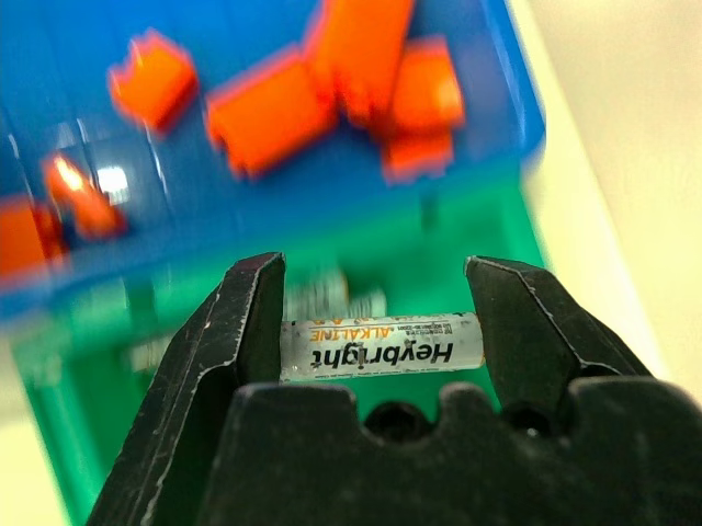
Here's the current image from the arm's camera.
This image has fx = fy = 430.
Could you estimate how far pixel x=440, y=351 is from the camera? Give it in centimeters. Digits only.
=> 9.9
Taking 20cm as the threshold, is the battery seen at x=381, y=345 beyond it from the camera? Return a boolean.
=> False
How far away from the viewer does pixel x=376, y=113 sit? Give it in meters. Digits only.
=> 0.169
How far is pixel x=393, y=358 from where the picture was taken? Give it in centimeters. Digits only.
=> 9.8
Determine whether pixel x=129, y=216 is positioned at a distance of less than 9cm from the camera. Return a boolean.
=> False
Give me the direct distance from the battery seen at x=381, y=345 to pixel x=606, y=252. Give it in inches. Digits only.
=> 6.7
